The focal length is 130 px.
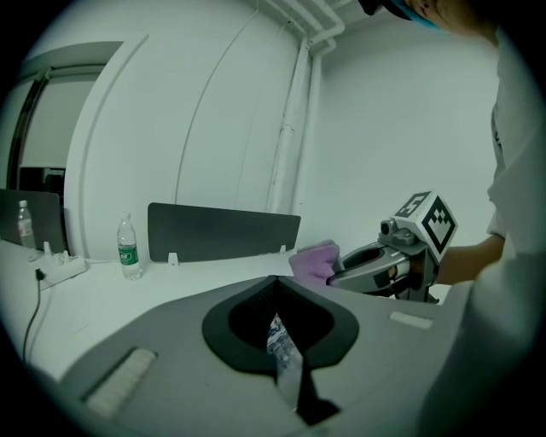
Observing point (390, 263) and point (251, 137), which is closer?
point (390, 263)

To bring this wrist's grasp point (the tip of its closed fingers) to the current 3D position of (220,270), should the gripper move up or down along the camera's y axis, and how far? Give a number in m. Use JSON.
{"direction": "down", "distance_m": 0.186}

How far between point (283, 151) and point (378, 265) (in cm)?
73.9

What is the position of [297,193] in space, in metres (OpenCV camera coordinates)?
(0.155, -0.148, 0.884)

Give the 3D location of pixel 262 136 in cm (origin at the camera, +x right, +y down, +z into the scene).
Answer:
(-7.7, -47.2, 70.3)

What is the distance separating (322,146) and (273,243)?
0.81m

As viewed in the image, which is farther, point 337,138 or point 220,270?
point 337,138

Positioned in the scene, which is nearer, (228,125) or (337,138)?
(228,125)

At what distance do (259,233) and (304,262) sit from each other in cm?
53.1

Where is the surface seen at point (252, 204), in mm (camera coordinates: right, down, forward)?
(-139, -60, 763)

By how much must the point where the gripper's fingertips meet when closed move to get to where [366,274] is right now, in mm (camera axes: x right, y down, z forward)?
(101, 18, 16)

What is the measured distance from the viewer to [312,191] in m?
0.95

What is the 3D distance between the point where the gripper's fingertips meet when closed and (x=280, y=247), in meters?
0.71

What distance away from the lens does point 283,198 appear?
0.90 m

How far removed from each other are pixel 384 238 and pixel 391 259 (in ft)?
0.18

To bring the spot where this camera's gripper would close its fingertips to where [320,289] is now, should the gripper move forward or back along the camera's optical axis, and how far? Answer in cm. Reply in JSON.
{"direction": "back", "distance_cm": 2.9}

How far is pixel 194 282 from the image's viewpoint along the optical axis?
0.38 m

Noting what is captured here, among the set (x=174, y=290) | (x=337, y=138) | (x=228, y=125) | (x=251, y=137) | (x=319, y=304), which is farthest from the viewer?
(x=337, y=138)

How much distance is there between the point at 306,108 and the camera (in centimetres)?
86.0

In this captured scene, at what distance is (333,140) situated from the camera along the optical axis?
0.84m

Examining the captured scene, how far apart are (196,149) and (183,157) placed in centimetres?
6.9

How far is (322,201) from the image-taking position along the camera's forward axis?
0.91 m

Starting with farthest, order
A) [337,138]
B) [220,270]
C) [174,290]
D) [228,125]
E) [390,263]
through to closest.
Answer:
[337,138], [228,125], [220,270], [174,290], [390,263]

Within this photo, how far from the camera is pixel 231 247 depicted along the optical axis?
1.939ft

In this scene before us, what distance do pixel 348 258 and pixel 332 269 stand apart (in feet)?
0.18

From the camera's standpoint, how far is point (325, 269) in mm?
150

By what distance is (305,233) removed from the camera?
98.7 centimetres
